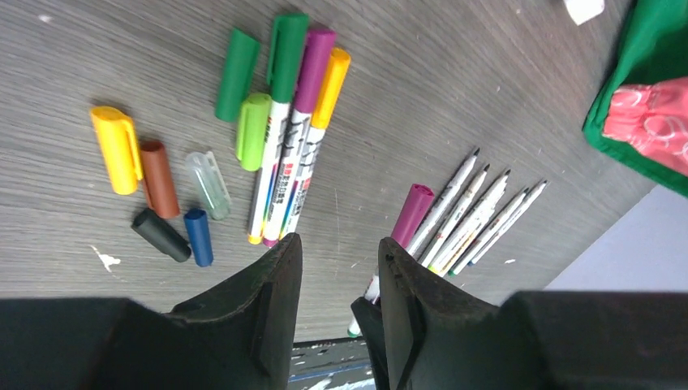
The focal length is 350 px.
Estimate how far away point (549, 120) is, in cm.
32.0
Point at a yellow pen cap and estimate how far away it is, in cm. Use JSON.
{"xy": [113, 125], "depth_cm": 14.4}
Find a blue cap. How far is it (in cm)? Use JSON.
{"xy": [194, 217], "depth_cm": 19.4}
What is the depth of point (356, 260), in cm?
31.8
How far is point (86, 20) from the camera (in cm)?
12.8
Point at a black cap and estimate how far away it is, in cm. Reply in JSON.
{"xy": [153, 229], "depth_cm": 18.8}
